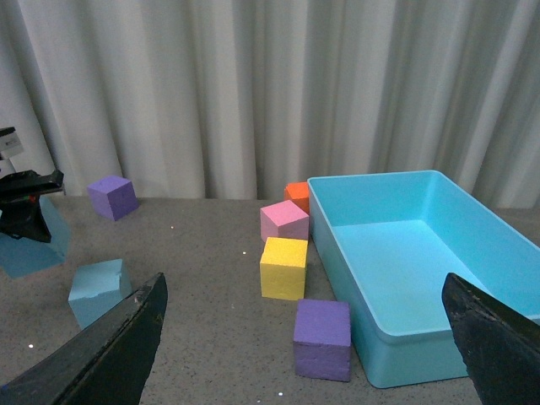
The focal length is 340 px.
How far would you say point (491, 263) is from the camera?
18.19 inches

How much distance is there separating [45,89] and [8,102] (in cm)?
6.7

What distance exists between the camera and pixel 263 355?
0.39m

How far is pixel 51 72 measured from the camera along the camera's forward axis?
0.56 m

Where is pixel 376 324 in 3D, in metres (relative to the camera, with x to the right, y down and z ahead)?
(0.098, 0.108, 0.308)

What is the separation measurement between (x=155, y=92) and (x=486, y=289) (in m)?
0.61

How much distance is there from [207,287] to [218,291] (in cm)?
1.8

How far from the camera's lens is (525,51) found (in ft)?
1.87

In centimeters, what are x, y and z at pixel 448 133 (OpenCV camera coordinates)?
(35.1, -14.4, 65.9)

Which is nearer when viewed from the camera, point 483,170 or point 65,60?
point 65,60

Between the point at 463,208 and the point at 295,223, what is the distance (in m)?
0.26

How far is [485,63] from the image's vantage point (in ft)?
1.94

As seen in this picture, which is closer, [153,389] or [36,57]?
[153,389]

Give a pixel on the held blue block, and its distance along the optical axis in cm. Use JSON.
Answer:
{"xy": [33, 246], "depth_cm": 35.4}

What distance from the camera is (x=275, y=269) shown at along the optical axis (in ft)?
1.44

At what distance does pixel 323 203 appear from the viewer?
58.8 cm

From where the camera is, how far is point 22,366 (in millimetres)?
379

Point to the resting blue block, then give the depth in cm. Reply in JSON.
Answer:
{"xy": [99, 291], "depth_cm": 39.3}

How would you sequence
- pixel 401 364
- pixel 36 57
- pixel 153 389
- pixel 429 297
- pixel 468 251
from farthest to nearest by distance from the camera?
pixel 36 57, pixel 468 251, pixel 429 297, pixel 153 389, pixel 401 364
